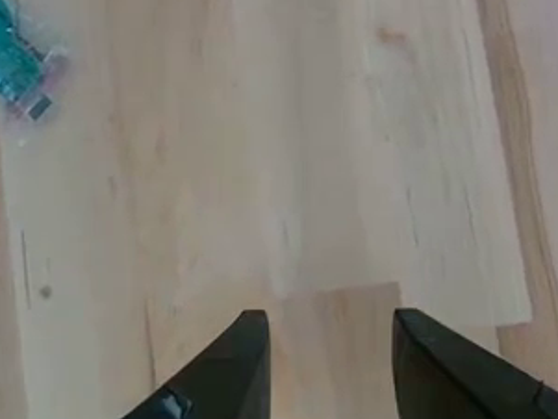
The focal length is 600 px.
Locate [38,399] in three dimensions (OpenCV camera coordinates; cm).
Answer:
(-8.4, 6.6, 20.7)

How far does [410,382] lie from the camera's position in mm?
97

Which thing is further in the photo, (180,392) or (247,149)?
(247,149)

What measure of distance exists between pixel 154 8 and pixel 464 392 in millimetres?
190

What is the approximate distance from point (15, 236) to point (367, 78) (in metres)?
0.137

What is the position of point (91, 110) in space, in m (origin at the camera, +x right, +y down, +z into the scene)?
(-0.067, -0.035, 0.219)

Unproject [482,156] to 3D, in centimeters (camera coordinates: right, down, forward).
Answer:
(7.2, -1.8, 21.2)

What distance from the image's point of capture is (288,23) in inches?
8.68

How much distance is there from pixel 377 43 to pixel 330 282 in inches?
3.42

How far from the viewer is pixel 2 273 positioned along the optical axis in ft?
0.698

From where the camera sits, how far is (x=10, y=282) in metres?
0.212

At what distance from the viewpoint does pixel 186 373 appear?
7.8cm

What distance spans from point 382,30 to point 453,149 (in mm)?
50

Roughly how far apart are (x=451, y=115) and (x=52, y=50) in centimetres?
14.5

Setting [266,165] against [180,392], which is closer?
[180,392]

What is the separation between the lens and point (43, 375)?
20.8 cm

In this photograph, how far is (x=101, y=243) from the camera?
0.213 meters

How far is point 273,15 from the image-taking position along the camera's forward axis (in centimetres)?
22.1

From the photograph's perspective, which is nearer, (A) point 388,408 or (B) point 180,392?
(B) point 180,392

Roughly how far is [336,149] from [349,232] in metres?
0.030

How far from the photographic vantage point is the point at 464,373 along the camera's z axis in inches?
3.06
